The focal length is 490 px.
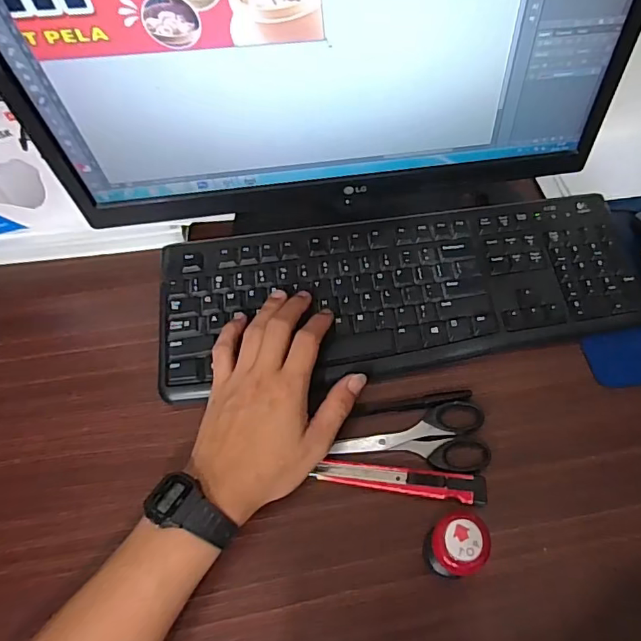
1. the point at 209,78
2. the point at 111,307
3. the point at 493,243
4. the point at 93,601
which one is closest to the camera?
the point at 93,601

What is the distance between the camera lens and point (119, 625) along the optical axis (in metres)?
0.31

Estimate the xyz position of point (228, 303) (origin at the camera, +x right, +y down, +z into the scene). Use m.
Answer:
(-0.075, -0.016, 0.449)

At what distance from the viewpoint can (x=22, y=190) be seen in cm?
44.7

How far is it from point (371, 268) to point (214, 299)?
142 mm

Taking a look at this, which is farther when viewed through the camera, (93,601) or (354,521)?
(354,521)

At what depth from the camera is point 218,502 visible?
0.35m

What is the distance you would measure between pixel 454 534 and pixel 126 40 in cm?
36.3

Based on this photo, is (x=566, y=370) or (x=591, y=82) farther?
(x=566, y=370)

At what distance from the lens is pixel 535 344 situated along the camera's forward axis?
41.4 cm

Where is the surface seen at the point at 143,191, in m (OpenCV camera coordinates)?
(-0.135, -0.104, 0.414)

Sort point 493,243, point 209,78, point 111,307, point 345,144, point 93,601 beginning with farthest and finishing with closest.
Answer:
point 111,307, point 493,243, point 345,144, point 209,78, point 93,601

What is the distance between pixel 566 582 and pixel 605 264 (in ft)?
0.91

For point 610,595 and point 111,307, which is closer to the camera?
point 610,595

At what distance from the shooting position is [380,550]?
14.37 inches

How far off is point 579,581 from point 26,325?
0.52 m

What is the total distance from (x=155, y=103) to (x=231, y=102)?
0.166 feet

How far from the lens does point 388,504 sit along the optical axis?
373 mm

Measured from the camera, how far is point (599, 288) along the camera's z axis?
420mm

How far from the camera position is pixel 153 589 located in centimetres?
32.1

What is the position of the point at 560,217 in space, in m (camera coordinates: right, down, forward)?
(0.245, -0.106, 0.456)

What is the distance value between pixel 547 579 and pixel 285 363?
0.25 meters

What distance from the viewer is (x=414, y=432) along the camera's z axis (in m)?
0.39
